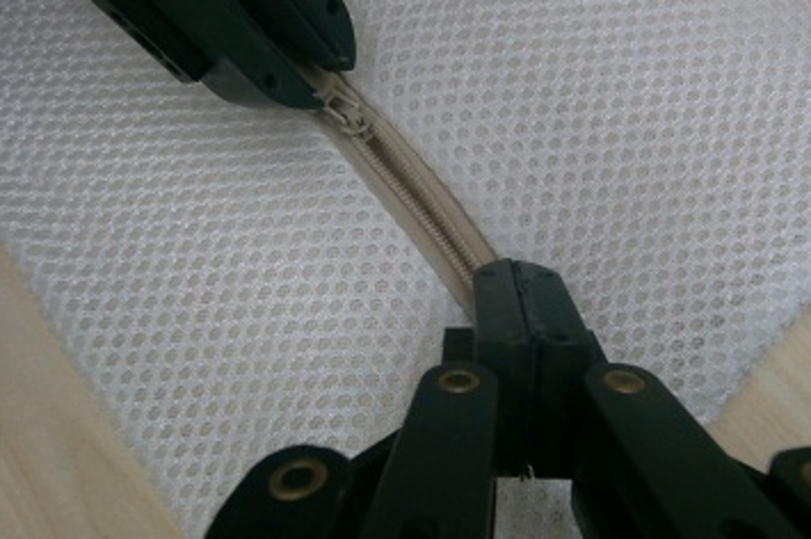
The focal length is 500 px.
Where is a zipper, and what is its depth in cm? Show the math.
Pixel: (407, 188)
Edges: (385, 204), (430, 169)
Apparent span = sqrt((430 - 385)**2 + (204 - 169)**2) = 57 px
Actual span ~ 1.2 cm
Depth = focal length * actual span / apparent span = 500 * 1.2 / 57 = 10.5 cm
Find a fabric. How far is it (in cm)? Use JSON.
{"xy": [681, 147], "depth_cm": 12.0}
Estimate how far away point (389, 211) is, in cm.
10.3
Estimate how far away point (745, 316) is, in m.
0.109
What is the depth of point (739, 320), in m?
0.109
